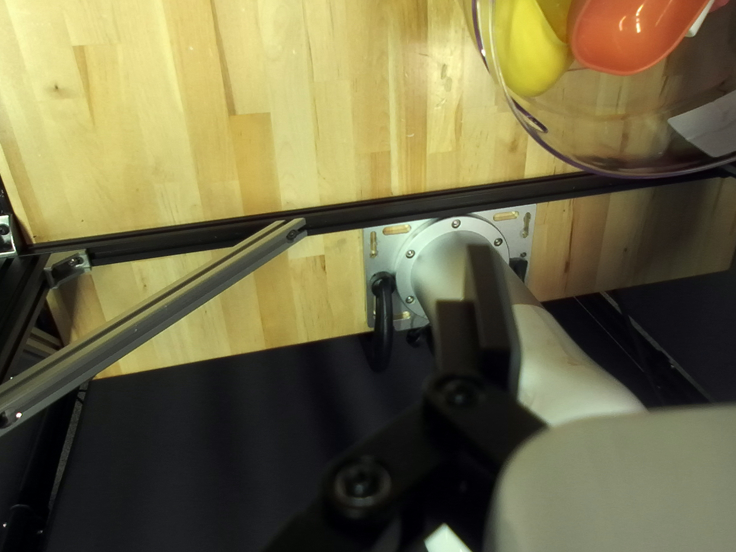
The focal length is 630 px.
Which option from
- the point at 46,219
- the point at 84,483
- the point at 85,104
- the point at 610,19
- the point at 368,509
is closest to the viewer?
the point at 368,509

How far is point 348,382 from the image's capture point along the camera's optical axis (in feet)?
3.107

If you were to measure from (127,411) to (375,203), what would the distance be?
535 millimetres

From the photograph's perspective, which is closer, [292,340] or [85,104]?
[85,104]

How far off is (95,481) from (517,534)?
862mm

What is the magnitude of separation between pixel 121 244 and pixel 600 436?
0.561 m

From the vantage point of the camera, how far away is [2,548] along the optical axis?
2.305 feet

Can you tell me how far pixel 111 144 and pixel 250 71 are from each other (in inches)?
5.13

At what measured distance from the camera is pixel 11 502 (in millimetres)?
755

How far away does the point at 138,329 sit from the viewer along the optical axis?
0.461 m

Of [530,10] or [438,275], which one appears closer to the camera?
[530,10]

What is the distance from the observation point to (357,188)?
1.993 feet

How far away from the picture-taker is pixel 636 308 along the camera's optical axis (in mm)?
921

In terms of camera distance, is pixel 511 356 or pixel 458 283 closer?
pixel 511 356

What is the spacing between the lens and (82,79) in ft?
1.672

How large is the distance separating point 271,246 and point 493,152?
0.781 ft

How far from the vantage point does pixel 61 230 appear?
0.566 meters

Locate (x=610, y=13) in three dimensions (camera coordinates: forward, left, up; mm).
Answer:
(394, -155, 167)

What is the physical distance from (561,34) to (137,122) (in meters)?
0.342

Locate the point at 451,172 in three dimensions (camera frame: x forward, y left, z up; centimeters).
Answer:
(62.1, -8.3, 10.3)

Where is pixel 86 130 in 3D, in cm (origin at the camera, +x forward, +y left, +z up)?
(52.9, 22.8, 11.8)

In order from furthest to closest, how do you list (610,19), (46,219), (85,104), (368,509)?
(46,219) → (85,104) → (610,19) → (368,509)

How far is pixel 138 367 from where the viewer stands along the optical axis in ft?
2.125
